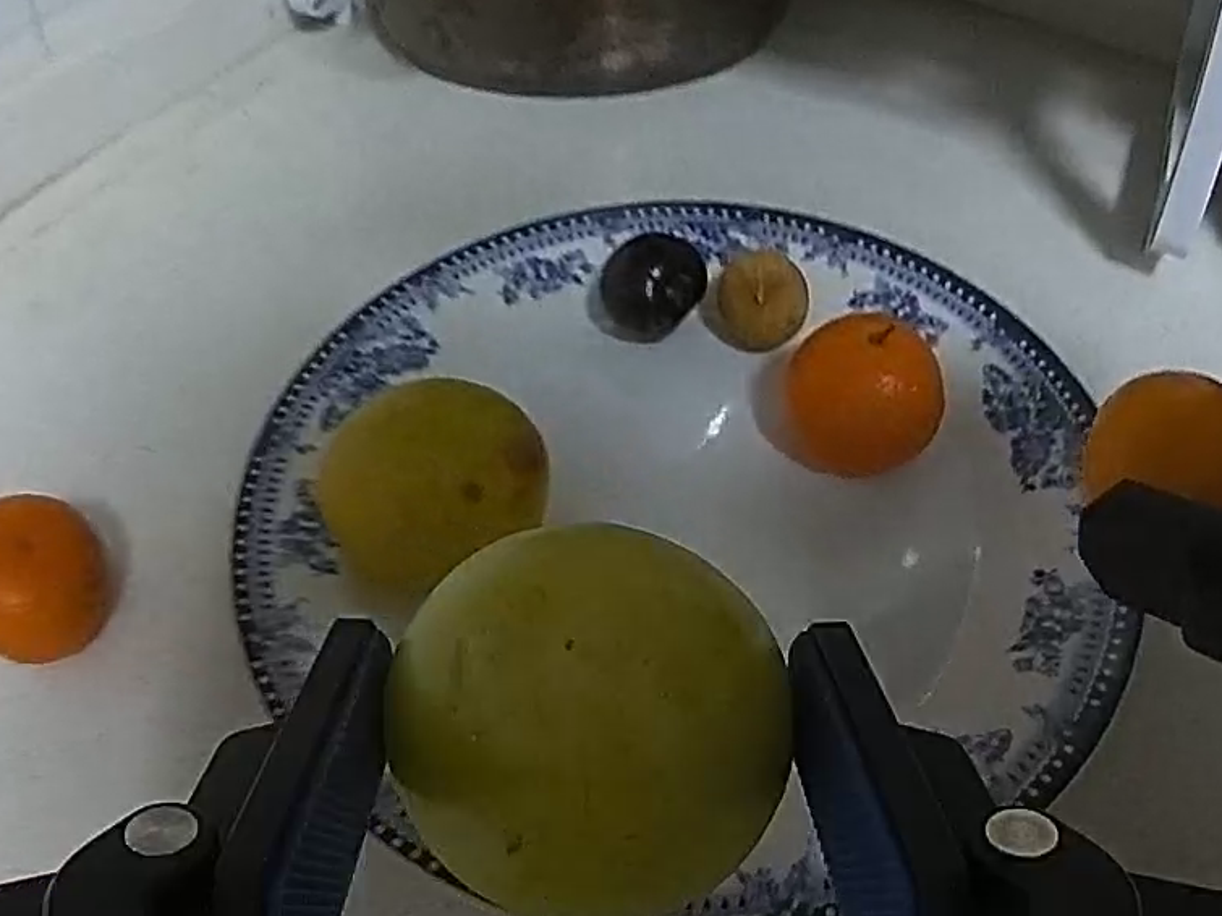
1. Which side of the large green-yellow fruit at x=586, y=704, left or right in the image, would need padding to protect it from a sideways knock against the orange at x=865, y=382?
right
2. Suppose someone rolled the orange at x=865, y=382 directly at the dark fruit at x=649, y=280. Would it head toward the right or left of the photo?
left
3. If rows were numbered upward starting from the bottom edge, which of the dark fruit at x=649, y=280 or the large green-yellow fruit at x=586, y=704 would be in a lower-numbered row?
the large green-yellow fruit
